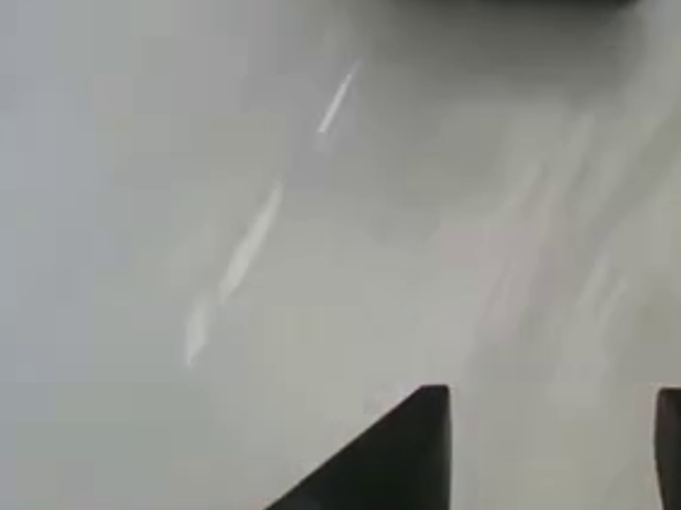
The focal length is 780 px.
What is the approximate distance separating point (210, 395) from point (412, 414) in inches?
7.71

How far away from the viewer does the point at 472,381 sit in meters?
0.291

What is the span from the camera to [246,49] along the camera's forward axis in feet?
1.102

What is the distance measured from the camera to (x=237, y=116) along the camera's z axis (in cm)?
32.3

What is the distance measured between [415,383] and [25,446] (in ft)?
0.423

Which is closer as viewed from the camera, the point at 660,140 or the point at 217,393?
the point at 217,393

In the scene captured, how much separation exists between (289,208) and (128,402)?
0.300 ft

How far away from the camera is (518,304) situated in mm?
305

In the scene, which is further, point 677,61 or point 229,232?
point 677,61

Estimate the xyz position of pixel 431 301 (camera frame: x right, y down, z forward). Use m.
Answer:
(0.036, 0.018, 0.302)

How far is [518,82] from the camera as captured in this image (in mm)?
347

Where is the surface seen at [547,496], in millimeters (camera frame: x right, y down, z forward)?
(76, 89, 276)

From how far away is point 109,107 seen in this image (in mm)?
318

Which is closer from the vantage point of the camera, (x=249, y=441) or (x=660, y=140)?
(x=249, y=441)

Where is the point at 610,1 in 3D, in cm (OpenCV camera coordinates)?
(13.3, -12.7, 37.4)

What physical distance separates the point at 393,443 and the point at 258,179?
0.775 feet

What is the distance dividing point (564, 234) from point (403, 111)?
86 millimetres

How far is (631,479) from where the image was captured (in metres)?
0.282

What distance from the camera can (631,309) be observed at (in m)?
0.310

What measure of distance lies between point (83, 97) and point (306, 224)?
9.6cm

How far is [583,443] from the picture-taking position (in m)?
0.285
